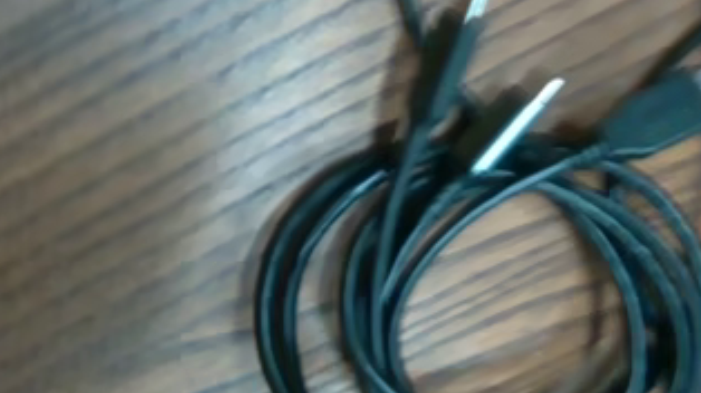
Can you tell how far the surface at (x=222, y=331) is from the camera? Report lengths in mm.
The surface at (x=222, y=331) has a depth from the camera of 182 mm.
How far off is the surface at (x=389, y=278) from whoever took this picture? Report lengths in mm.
Looking through the camera, the surface at (x=389, y=278) is about 183 mm away.
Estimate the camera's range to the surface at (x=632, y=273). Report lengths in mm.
The depth of the surface at (x=632, y=273) is 206 mm.
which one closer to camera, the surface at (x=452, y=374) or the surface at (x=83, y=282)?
Of the two, the surface at (x=452, y=374) and the surface at (x=83, y=282), the one nearest the camera is the surface at (x=83, y=282).
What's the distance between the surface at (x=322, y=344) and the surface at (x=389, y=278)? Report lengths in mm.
The segment joining the surface at (x=322, y=344) and the surface at (x=389, y=278) has a length of 26 mm.
